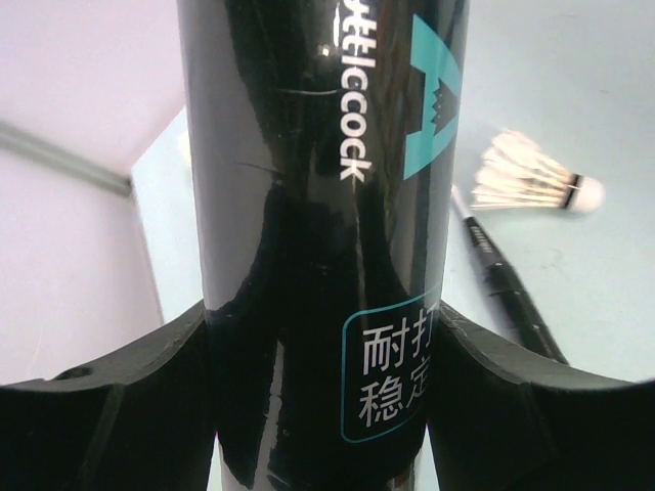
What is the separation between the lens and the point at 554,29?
0.342m

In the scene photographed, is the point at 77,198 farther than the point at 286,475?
Yes

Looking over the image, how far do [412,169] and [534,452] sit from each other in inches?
2.11

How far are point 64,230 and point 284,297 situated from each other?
24.37 inches

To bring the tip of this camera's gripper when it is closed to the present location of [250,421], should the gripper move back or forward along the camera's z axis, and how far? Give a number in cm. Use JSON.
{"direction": "back", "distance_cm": 5.1}

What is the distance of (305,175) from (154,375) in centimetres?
4.7

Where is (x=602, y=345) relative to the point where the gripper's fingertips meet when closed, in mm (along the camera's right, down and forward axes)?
(183, 47, 115)

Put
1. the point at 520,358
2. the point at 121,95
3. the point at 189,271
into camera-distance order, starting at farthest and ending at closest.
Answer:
1. the point at 121,95
2. the point at 189,271
3. the point at 520,358

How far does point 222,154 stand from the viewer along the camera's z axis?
8.2 cm

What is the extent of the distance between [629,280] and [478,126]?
174 millimetres

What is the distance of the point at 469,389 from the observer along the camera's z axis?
0.087m

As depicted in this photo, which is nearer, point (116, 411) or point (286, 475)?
point (116, 411)

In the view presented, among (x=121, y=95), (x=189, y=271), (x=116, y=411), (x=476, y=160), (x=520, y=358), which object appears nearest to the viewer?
(x=116, y=411)

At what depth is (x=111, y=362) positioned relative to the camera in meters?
0.080

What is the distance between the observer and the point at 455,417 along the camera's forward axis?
9.6 cm

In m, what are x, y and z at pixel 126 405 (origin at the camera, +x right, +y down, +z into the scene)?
(-0.033, 0.026, 0.065)

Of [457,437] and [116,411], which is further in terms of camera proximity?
[457,437]

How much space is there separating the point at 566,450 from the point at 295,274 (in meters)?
0.054

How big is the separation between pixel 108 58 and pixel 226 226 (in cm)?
62.6

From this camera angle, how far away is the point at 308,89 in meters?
0.071

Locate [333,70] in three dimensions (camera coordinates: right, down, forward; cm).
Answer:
(0.0, -3.1, 7.0)

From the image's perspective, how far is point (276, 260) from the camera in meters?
0.082

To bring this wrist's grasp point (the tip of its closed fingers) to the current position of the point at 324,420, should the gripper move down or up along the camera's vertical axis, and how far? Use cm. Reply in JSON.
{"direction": "down", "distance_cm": 2.2}

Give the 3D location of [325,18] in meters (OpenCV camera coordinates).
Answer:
(-0.001, -0.039, 0.067)

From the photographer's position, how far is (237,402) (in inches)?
3.92

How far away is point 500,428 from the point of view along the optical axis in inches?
2.83

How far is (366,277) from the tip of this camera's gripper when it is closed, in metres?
0.069
